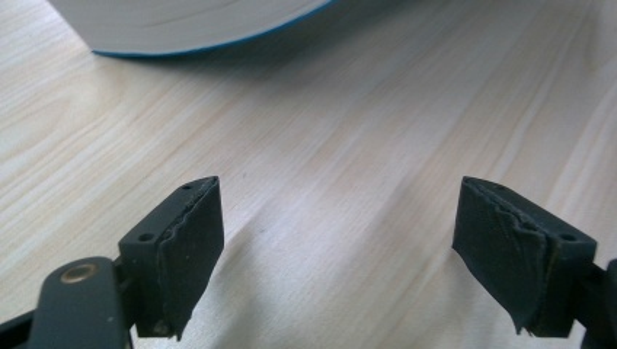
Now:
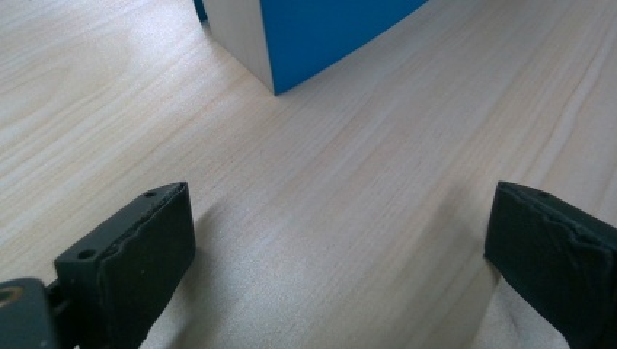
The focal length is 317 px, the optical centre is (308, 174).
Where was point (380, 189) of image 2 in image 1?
[348, 207]
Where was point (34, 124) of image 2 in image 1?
[39, 153]
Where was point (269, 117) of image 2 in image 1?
[251, 142]
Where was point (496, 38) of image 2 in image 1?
[457, 64]
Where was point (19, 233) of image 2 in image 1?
[30, 254]
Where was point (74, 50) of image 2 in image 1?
[74, 82]
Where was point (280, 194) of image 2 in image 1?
[260, 213]
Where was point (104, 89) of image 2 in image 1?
[101, 119]
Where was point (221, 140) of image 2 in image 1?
[208, 165]
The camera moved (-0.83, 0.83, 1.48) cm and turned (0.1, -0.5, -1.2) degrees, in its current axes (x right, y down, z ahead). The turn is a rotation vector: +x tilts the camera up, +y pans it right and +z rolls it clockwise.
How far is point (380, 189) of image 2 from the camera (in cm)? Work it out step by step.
In image 1: (348, 207)
Lens distortion: small
With the camera's turn undone = (348, 207) rotated by (-0.1, 0.5, 1.2) degrees = (350, 208)
Shift in x = 350 - 380 = -30 px
Pixels from centre = 350 - 308 = 42 px
Depth = (focal length × move right - pixels from centre × move ahead) / shift = (317 × (-0.83) - 42 × 1.48) / (-30) = (-263.11 - 62.16) / (-30) = -325.27 / (-30) = 10.8 cm
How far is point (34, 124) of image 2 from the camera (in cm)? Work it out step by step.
In image 1: (39, 153)
Lens distortion: small
With the camera's turn undone = (39, 153) rotated by (-0.1, 0.5, 1.2) degrees = (44, 148)
Shift in y = 148 - 124 = 24 px
Pixels from centre = 148 - 174 = -26 px
Depth = (focal length × move down - pixels from centre × move ahead) / shift = (317 × 0.83 - (-26) × 1.48) / 24 = (263.11 - (-38.48)) / 24 = 301.59 / 24 = 12.6 cm
